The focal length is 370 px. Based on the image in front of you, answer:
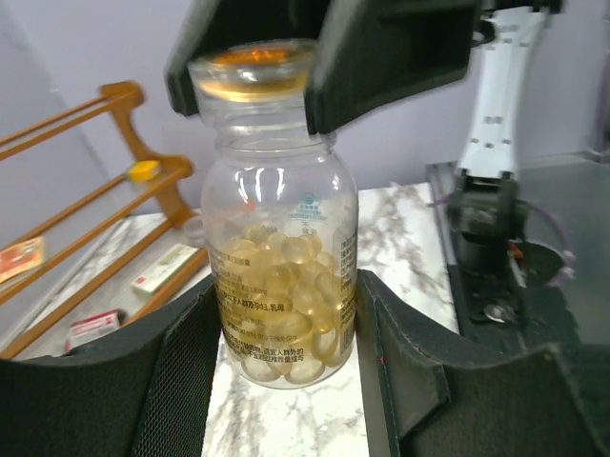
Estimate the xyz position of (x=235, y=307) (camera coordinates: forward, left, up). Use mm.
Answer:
(121, 23, -24)

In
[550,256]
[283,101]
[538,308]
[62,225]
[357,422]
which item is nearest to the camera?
[283,101]

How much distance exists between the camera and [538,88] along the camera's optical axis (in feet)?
2.12

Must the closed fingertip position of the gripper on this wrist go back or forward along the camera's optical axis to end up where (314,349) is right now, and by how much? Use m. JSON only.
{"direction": "back", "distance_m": 0.024}

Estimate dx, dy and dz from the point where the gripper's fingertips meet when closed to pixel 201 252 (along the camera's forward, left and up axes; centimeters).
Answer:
(50.8, 18.1, -1.5)

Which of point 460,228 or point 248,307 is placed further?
point 460,228

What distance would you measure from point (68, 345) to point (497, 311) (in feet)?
1.96

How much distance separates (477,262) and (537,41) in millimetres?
268

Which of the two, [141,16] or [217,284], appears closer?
[217,284]

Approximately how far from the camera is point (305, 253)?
0.361ft

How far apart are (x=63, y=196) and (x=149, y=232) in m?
0.18

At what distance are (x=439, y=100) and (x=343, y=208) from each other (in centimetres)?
66.7

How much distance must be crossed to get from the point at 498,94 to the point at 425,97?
0.947ft

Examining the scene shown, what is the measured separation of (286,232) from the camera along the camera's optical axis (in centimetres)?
10.7

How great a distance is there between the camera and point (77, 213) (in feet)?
2.03

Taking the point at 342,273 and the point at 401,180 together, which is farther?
the point at 401,180

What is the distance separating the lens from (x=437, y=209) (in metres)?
0.66

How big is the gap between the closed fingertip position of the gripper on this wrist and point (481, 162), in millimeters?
363

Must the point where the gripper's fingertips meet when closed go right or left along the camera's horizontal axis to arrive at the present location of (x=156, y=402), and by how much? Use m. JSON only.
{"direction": "left", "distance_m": 0.025}

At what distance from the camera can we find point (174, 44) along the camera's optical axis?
69.1 cm

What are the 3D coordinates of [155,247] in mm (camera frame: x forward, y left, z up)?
(754, 309, -27)

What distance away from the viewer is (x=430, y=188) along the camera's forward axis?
72.0 cm

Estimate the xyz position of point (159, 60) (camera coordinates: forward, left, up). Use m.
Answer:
(0.713, 0.286, 0.333)

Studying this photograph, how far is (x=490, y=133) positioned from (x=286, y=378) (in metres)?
0.40

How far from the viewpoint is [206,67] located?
91mm

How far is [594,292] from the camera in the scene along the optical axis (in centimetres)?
45.1

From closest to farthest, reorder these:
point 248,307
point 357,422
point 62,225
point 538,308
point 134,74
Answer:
point 248,307 < point 357,422 < point 538,308 < point 62,225 < point 134,74
